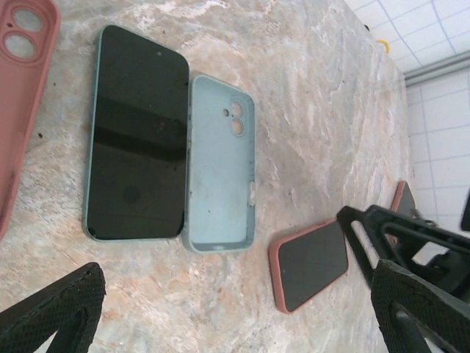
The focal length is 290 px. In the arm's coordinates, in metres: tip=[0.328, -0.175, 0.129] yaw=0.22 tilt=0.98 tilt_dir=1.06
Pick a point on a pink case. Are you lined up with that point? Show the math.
Pink case: at (23, 88)
Where the gripper would land if it went straight down: (101, 256)
Error right in the picture ≈ -0.052 m
Error up in the picture ≈ 0.095 m
Picture right, in the arm's axes = (cos(yaw), sin(yaw)) = (cos(0.22), sin(0.22)) = (0.976, 0.218)
Picture up, in the arm's axes = (-sin(yaw), cos(yaw)) = (-0.218, 0.976)
Move = error right × picture right + error up × picture up = -0.052 × (0.976, 0.218) + 0.095 × (-0.218, 0.976) = (-0.071, 0.081) m
Goal = tip + move = (0.328, -0.175) + (-0.071, 0.081) = (0.257, -0.094) m
Distance to move = √((-0.071)² + 0.081²) = 0.108 m
Lined up (within 0.02 m)? 0.108 ≥ 0.02, so no
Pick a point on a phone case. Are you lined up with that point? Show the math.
Phone case: at (220, 162)
Where the gripper would land if it went straight down: (101, 256)
Error right in the picture ≈ 0.098 m
Error up in the picture ≈ 0.077 m
Picture right, in the arm's axes = (cos(yaw), sin(yaw)) = (cos(0.22), sin(0.22)) = (0.976, 0.218)
Picture up, in the arm's axes = (-sin(yaw), cos(yaw)) = (-0.218, 0.976)
Move = error right × picture right + error up × picture up = 0.098 × (0.976, 0.218) + 0.077 × (-0.218, 0.976) = (0.079, 0.097) m
Goal = tip + move = (0.328, -0.175) + (0.079, 0.097) = (0.407, -0.078) m
Distance to move = √(0.079² + 0.097²) = 0.125 m
Lined up (within 0.02 m)? 0.125 ≥ 0.02, so no
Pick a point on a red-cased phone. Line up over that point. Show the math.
Red-cased phone: at (308, 263)
Where the gripper would land if it went straight down: (101, 256)
Error right in the picture ≈ 0.218 m
Error up in the picture ≈ -0.020 m
Picture right, in the arm's axes = (cos(yaw), sin(yaw)) = (cos(0.22), sin(0.22)) = (0.976, 0.218)
Picture up, in the arm's axes = (-sin(yaw), cos(yaw)) = (-0.218, 0.976)
Move = error right × picture right + error up × picture up = 0.218 × (0.976, 0.218) + (-0.020) × (-0.218, 0.976) = (0.217, 0.028) m
Goal = tip + move = (0.328, -0.175) + (0.217, 0.028) = (0.545, -0.147) m
Distance to move = √(0.217² + 0.028²) = 0.219 m
Lined up before moving (within 0.02 m)? 0.219 ≥ 0.02, so no
